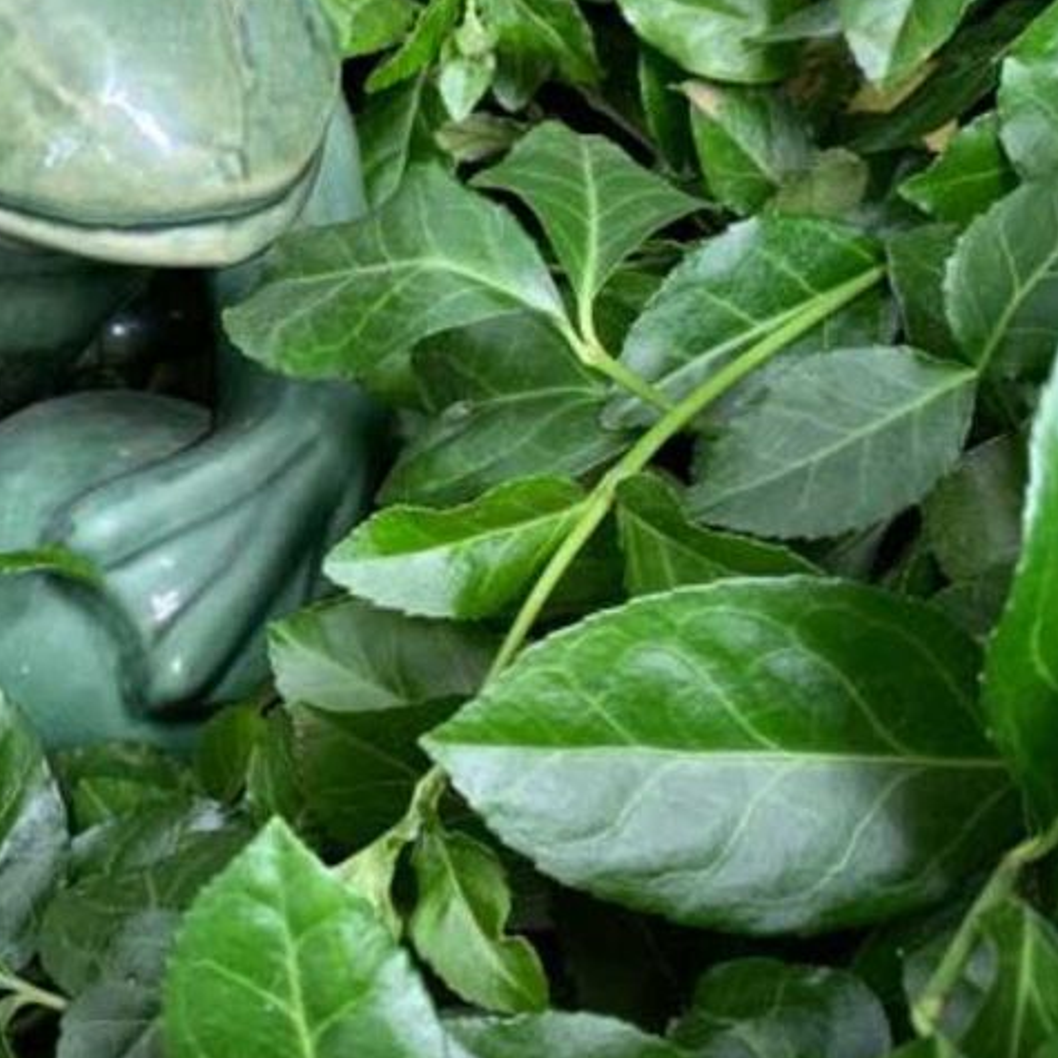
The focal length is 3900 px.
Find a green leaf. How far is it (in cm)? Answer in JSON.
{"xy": [740, 753], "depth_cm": 49.4}
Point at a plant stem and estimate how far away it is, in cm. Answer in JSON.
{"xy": [658, 442], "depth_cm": 59.1}
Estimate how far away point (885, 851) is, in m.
0.493
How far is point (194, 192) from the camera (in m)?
0.618
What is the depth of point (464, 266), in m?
0.620
